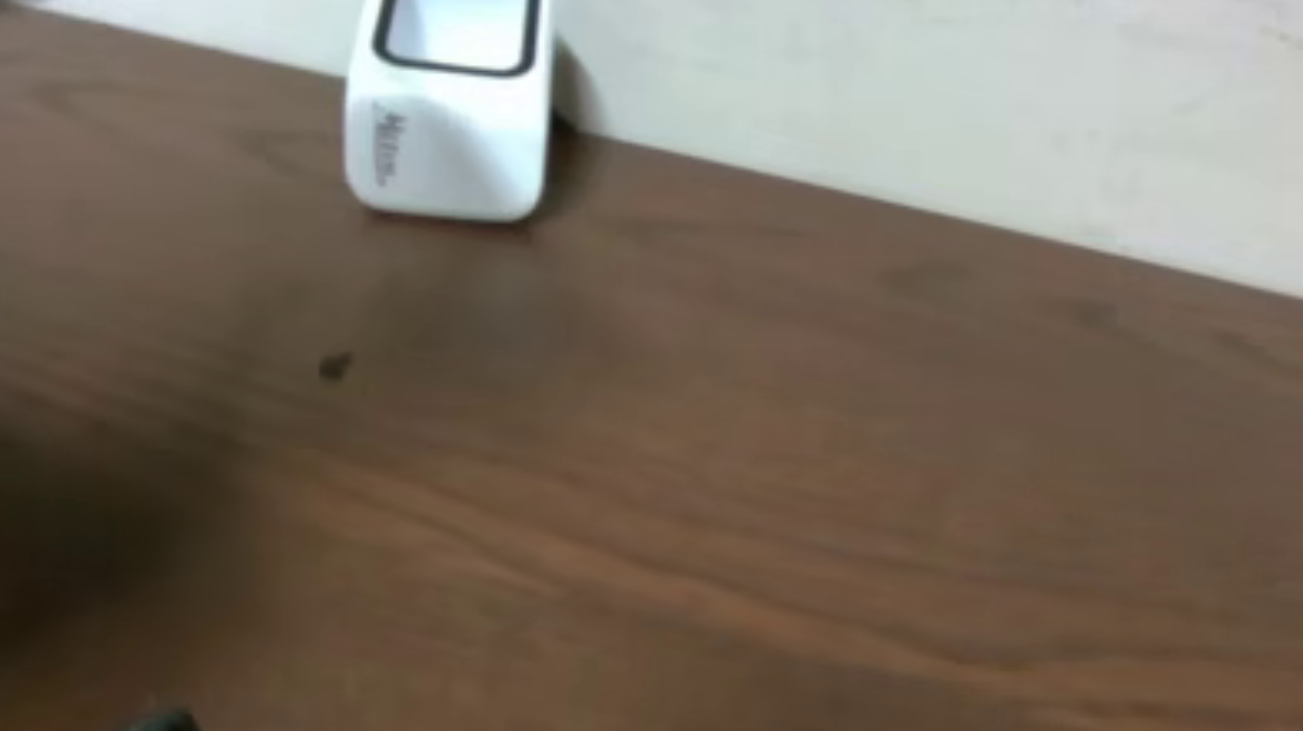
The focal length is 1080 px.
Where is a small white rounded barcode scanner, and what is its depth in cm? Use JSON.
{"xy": [453, 41], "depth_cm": 49.3}
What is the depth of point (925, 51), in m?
0.543
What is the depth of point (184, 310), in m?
0.403
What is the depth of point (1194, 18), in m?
0.510
